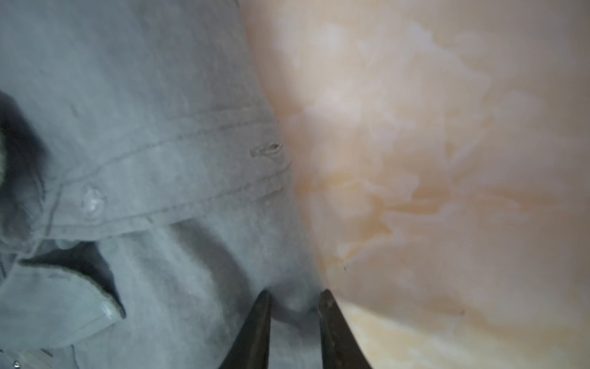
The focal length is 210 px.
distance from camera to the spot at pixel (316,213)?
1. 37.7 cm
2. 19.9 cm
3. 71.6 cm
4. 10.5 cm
4
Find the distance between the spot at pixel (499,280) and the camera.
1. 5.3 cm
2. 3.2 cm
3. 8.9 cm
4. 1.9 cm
3
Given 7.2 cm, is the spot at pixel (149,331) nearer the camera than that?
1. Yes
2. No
2
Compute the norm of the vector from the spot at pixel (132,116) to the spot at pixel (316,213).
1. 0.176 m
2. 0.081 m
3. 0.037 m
2
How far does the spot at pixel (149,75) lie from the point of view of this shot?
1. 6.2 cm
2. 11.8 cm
1
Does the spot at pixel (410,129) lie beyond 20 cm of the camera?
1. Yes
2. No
2
